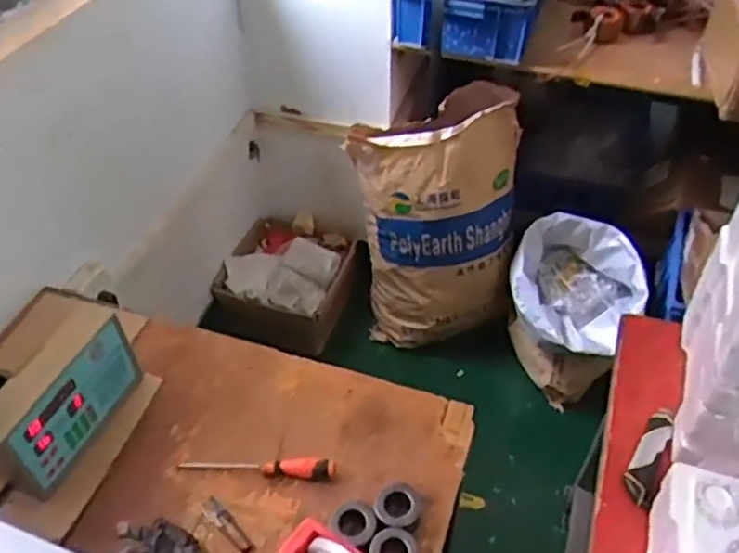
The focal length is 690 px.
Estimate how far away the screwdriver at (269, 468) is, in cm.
96.3
